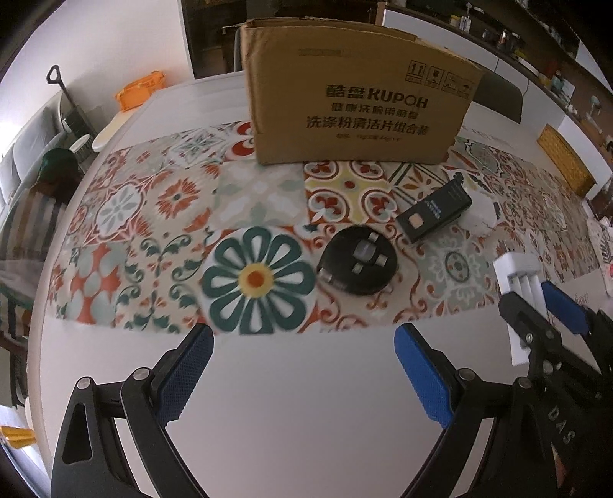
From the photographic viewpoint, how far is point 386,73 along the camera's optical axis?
0.144 meters

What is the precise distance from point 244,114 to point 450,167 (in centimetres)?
30.9

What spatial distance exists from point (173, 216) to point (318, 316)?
0.168 meters

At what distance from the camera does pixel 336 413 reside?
0.133 m

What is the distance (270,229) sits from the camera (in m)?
0.200

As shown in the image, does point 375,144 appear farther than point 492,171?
No

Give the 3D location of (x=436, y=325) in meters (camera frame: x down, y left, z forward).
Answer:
(0.052, -0.107, 0.164)

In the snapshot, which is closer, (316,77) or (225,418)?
(225,418)

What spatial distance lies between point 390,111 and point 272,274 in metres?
0.188

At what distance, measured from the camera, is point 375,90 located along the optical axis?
0.529 ft

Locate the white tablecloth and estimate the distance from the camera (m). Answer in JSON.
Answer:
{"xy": [299, 421], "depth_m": 0.131}

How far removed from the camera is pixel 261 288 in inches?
6.89

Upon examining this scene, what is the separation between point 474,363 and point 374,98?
248 millimetres

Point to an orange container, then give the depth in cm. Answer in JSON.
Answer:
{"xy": [140, 92], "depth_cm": 82.3}

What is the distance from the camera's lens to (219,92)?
1.166 ft

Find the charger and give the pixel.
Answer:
[517, 284]

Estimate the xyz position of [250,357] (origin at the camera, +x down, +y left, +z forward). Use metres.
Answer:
(0.068, 0.037, 0.152)

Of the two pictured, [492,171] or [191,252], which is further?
[492,171]

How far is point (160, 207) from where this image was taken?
0.213 m

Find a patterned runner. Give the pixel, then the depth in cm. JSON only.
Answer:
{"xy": [153, 215], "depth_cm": 20.8}

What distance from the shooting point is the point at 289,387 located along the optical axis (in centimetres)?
14.2
